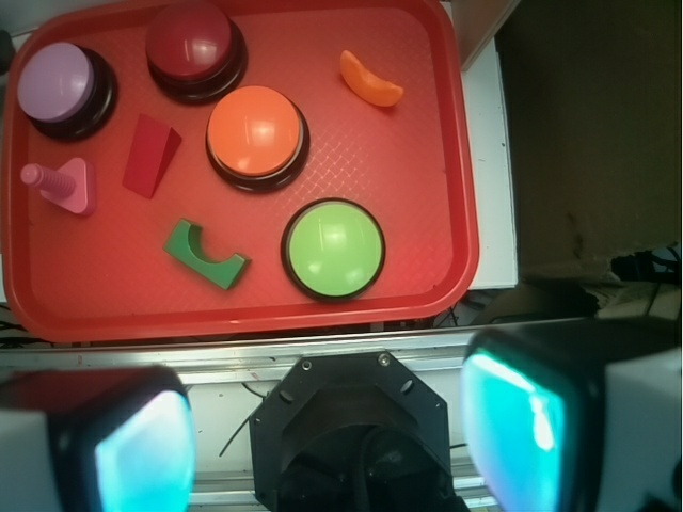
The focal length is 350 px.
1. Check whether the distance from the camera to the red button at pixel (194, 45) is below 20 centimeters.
No.
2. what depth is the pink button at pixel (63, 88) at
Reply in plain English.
From the lens, the pink button at pixel (63, 88) is about 27.9 centimeters away.
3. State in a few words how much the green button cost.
Can't tell from the photo
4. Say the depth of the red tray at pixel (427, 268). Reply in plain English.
Looking through the camera, the red tray at pixel (427, 268) is about 31.5 centimeters away.
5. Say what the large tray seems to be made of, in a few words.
Red plastic
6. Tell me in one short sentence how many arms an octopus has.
An octopus has eight arms.
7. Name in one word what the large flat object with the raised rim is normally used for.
Carrying
